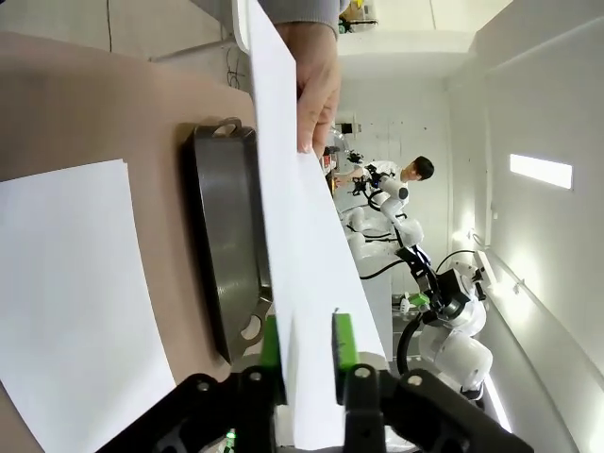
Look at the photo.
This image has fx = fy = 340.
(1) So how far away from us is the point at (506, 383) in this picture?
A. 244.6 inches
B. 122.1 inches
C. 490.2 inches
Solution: B
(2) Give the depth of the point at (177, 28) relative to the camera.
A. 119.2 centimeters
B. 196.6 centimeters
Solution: B
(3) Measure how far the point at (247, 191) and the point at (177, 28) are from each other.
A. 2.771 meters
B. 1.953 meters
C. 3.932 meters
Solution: B
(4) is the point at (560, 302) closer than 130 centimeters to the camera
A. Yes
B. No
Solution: B
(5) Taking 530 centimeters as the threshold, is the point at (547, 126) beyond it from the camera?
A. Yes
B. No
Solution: B
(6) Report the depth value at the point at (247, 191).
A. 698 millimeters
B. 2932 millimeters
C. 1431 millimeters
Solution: A
